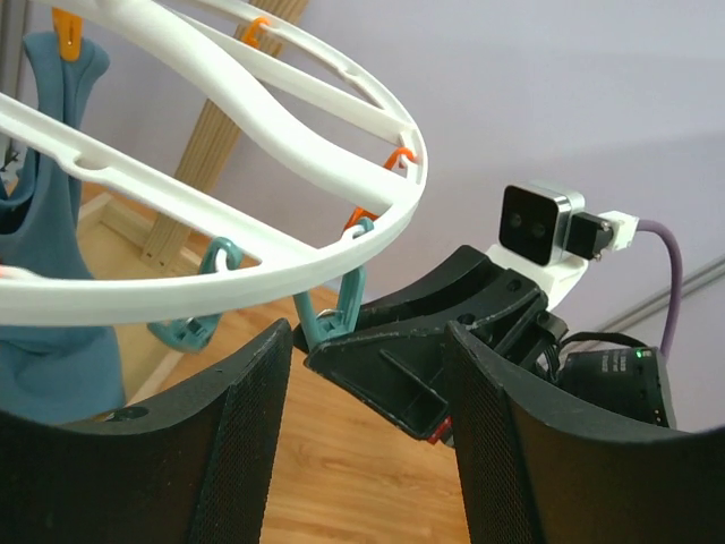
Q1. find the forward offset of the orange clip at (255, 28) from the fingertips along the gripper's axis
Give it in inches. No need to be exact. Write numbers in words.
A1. Eleven inches

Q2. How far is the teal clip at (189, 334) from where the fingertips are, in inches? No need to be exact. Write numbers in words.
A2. Two inches

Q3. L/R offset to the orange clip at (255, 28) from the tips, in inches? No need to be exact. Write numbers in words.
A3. Three inches to the left

